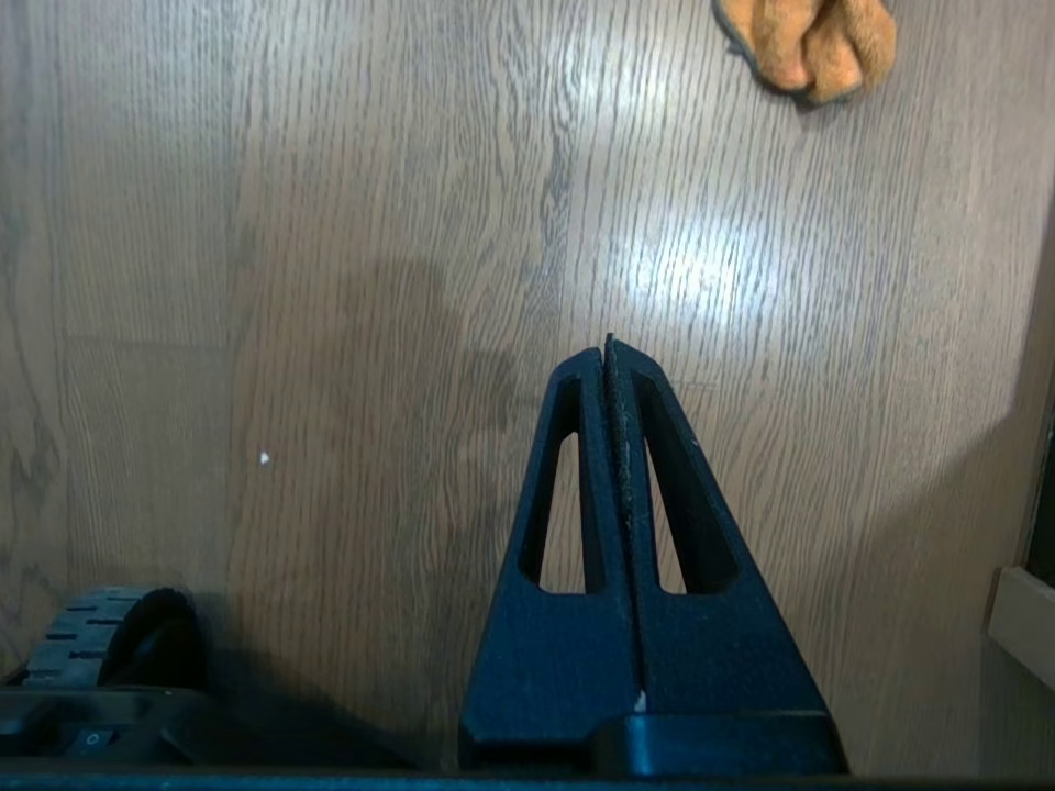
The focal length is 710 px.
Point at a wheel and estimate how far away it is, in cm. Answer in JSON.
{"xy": [122, 633], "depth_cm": 47.0}
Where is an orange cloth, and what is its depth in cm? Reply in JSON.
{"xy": [815, 45], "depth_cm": 46.1}
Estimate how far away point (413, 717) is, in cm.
57.3
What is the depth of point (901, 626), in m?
0.557
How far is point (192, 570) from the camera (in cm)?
56.3
